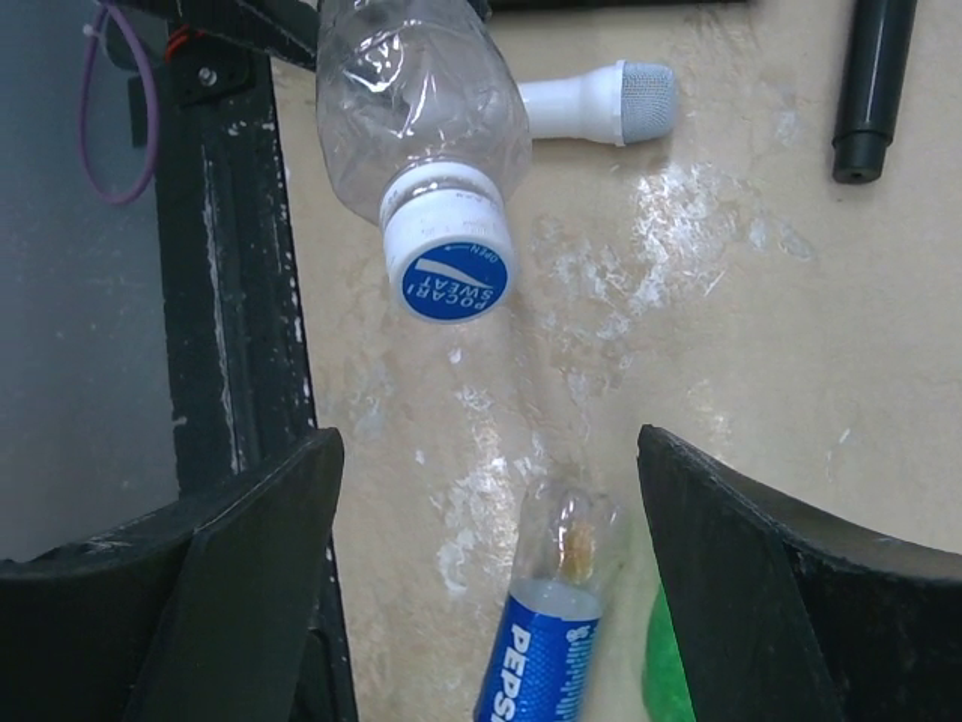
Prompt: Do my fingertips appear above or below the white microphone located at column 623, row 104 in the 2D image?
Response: below

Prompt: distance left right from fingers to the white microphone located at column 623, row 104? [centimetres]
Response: 7.7 cm to the right

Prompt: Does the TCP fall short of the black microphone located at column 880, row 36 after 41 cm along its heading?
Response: no

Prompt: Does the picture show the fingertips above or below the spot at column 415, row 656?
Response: above

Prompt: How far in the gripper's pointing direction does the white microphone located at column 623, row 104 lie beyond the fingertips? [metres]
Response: 0.258 m

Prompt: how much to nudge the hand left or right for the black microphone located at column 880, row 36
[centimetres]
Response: 21.9 cm to the right

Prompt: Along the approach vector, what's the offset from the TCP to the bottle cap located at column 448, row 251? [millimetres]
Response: 19 mm

